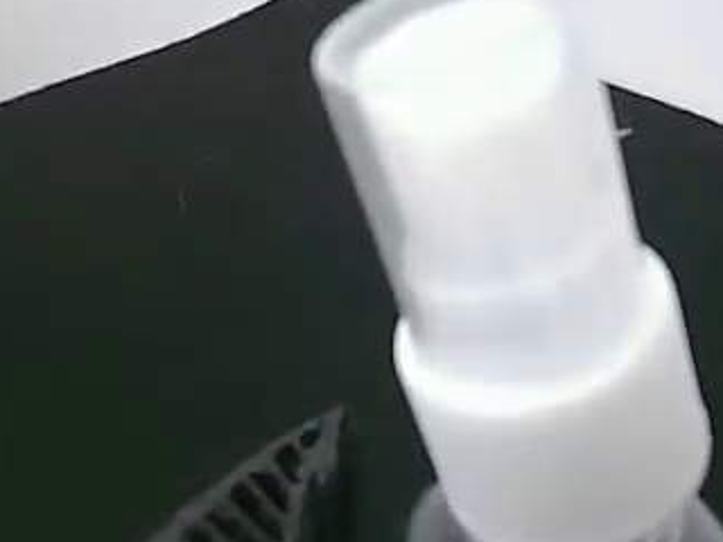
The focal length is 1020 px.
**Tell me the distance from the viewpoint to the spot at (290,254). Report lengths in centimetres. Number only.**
30.2

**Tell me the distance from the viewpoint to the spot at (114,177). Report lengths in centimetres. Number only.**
34.4

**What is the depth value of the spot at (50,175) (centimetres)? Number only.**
35.0

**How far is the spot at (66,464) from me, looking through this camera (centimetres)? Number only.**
24.6

